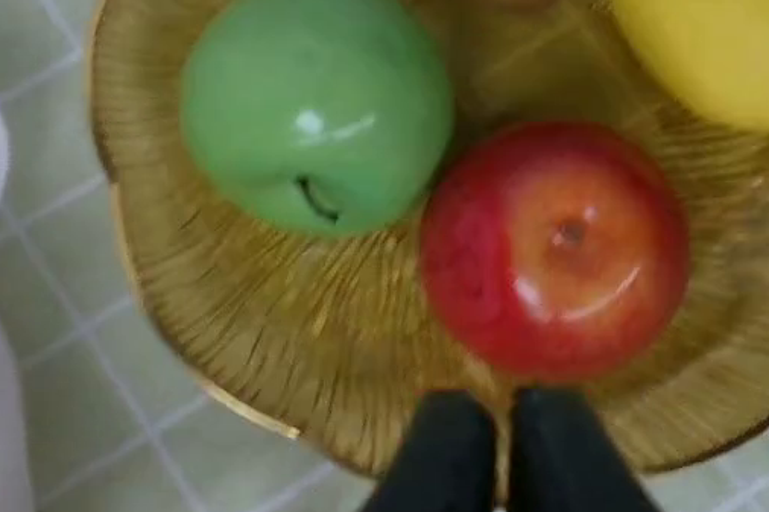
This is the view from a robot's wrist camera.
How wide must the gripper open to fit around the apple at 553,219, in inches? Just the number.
3
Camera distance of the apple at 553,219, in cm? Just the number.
37
